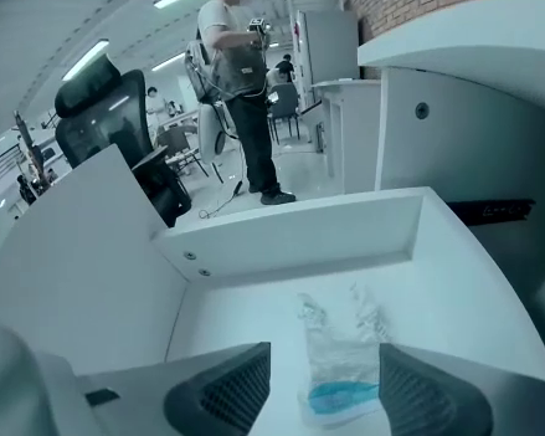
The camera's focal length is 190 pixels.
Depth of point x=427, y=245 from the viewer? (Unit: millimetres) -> About 133 mm
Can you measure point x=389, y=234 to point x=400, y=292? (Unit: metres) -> About 0.060 m
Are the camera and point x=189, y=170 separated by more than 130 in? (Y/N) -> N
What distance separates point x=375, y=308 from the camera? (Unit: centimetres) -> About 13.9 cm
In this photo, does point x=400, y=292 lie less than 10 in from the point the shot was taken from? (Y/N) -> Y
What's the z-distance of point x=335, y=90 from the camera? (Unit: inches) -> About 23.3 in
